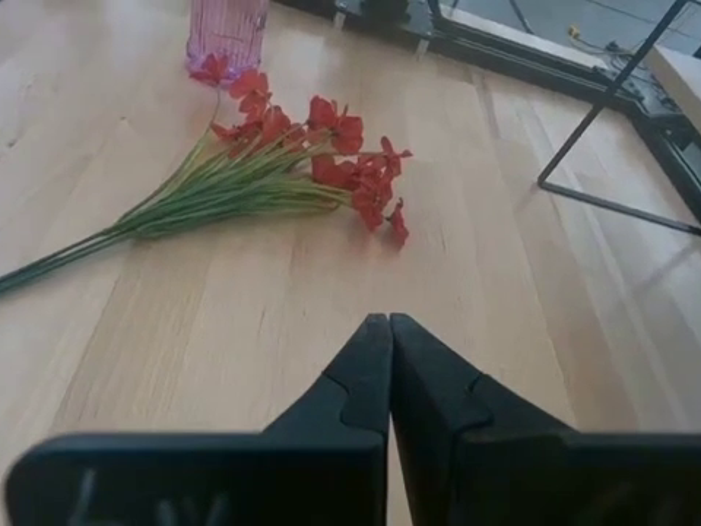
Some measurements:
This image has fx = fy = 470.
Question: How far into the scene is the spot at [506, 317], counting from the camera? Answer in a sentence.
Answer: The spot at [506, 317] is at a depth of 33.3 cm.

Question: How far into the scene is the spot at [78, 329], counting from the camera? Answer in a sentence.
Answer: The spot at [78, 329] is at a depth of 23.7 cm.

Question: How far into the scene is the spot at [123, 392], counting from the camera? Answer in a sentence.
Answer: The spot at [123, 392] is at a depth of 22.4 cm.

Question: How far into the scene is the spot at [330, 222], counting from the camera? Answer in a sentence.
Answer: The spot at [330, 222] is at a depth of 34.2 cm.

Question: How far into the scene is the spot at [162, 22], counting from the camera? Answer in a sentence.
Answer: The spot at [162, 22] is at a depth of 45.2 cm.

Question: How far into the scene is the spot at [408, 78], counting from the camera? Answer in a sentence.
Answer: The spot at [408, 78] is at a depth of 53.0 cm.

